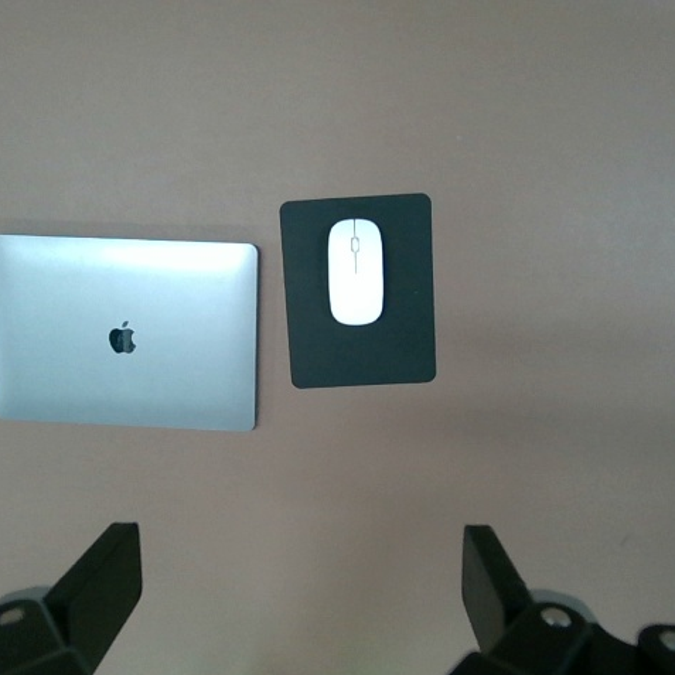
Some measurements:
**Question:** Actual length of the mouse near column 357, row 272, please.
(A) 0.209m (B) 0.062m (C) 0.033m (D) 0.113m
**Answer:** D

**Question:** Tell me the distance between the camera and the mouse near column 357, row 272.
(A) 0.585m (B) 0.974m
**Answer:** A

**Question:** 0.02m wide hole, the mouse near column 357, row 272 pass or not
(A) Yes (B) No
**Answer:** B

